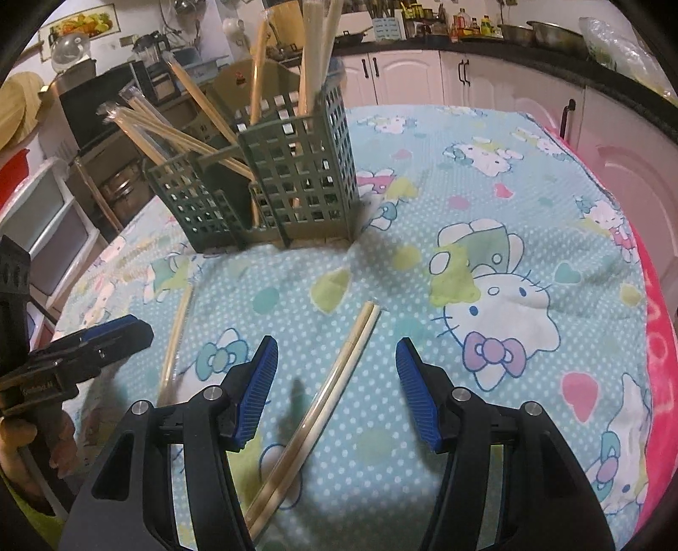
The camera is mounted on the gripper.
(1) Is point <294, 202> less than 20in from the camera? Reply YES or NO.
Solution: YES
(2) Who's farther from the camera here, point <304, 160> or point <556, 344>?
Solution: point <304, 160>
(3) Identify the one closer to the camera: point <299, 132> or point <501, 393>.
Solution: point <501, 393>
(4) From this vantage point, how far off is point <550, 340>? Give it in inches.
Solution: 4.5in
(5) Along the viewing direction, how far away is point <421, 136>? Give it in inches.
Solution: 12.7in
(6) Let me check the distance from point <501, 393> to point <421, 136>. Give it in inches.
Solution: 13.5in
